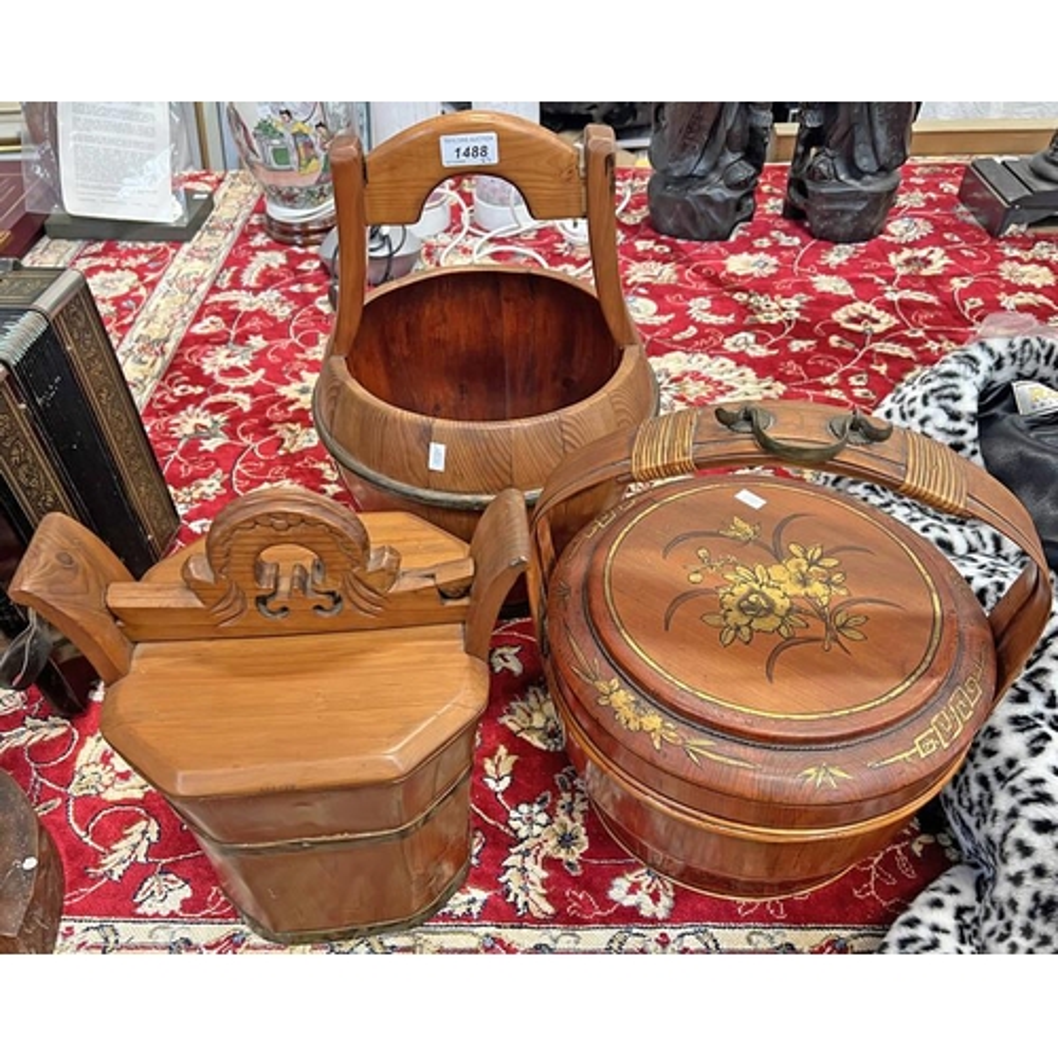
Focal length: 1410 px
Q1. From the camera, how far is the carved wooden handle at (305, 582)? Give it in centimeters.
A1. 88cm

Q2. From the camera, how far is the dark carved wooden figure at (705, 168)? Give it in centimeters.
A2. 177cm

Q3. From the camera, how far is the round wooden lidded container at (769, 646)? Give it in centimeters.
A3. 93cm

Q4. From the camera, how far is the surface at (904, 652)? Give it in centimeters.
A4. 92cm

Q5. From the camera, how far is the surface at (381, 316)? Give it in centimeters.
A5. 126cm

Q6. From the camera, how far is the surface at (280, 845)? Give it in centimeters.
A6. 88cm

